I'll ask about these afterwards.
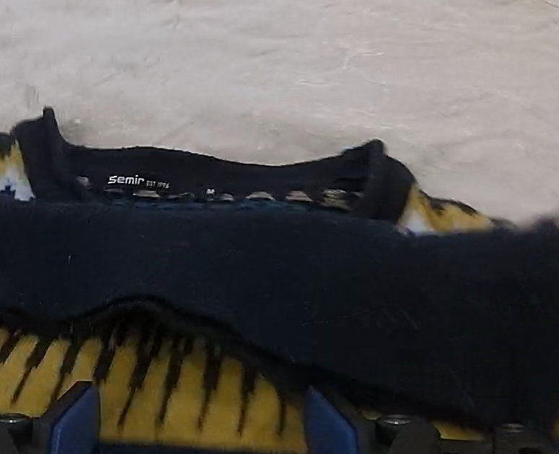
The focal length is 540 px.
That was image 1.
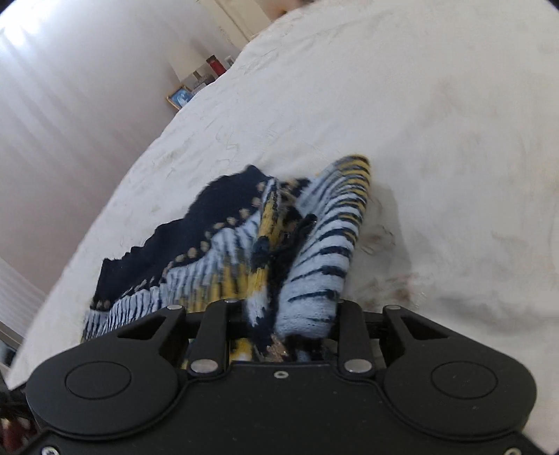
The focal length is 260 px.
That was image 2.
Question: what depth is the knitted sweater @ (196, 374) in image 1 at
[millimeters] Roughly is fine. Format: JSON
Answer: {"estimate_mm": 154}

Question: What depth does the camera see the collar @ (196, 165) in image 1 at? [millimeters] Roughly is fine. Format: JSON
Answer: {"estimate_mm": 239}

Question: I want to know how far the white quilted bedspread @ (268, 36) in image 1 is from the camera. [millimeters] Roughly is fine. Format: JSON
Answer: {"estimate_mm": 395}

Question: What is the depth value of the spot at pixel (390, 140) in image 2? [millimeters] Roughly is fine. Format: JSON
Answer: {"estimate_mm": 201}

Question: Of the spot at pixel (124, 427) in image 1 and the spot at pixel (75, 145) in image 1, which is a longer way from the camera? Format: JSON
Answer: {"estimate": "spot at pixel (75, 145) in image 1"}

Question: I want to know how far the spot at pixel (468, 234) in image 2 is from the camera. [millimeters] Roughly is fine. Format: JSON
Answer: {"estimate_mm": 125}

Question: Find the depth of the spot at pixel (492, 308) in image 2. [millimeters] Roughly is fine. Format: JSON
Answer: {"estimate_mm": 97}

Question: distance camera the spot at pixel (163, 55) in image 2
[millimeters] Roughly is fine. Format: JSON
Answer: {"estimate_mm": 1169}

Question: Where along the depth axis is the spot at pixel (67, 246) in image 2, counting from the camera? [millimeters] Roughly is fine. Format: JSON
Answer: {"estimate_mm": 1025}

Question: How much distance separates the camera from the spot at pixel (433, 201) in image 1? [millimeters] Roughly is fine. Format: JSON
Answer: {"estimate_mm": 245}

